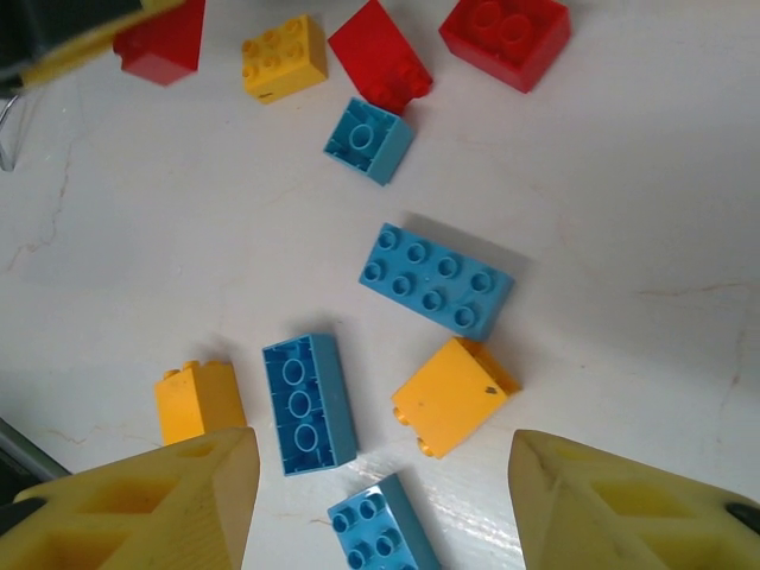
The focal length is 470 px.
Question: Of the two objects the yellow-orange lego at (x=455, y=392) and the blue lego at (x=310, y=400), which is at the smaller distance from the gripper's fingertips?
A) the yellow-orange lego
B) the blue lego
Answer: A

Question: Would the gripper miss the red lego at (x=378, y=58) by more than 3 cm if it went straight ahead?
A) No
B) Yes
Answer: B

